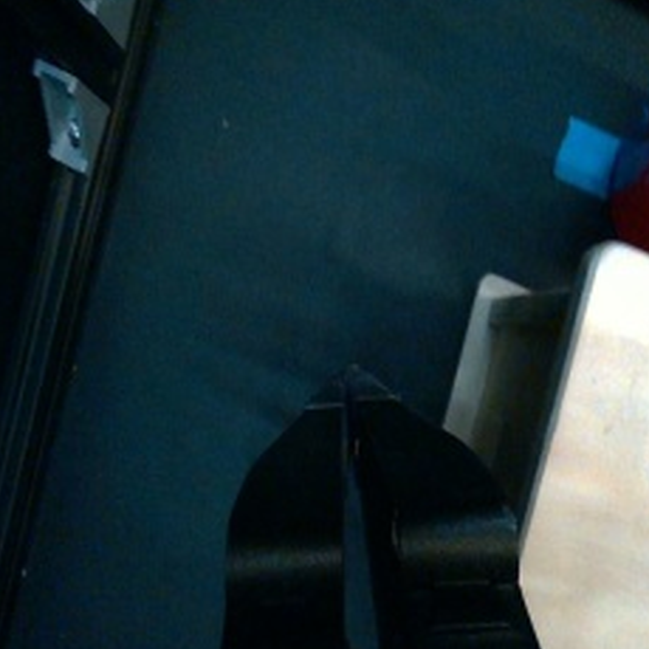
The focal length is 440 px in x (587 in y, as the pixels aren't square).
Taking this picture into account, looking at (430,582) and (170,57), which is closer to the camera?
(430,582)

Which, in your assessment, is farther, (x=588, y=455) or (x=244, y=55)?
(x=244, y=55)

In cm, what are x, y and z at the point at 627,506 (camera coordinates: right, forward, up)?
(8.7, 12.5, -3.9)

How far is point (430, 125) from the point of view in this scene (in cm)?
23.2

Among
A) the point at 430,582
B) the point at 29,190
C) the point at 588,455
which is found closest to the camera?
the point at 430,582

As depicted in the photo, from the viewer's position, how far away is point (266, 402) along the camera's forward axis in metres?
0.23

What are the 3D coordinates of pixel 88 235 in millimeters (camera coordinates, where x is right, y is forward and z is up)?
(-122, 226, 34)

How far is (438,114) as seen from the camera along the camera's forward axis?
23.1cm

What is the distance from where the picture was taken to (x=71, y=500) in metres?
0.24

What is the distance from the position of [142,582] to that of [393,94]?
238mm

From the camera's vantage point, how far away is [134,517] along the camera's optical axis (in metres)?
0.24

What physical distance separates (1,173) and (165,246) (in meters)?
0.07

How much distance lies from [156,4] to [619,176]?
0.25 metres

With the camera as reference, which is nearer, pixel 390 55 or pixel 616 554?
pixel 616 554

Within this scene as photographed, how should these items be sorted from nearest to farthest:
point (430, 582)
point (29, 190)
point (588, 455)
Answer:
point (430, 582) → point (588, 455) → point (29, 190)

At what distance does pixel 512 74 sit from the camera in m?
0.23

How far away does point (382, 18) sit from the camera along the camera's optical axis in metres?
0.23

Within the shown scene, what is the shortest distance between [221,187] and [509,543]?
7.88 inches

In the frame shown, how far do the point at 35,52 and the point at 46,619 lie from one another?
0.709ft

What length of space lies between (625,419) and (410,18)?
0.597 feet

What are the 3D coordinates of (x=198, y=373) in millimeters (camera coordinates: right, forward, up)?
(-67, 235, -20)

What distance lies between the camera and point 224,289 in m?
0.23

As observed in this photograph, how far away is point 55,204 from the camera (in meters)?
0.22
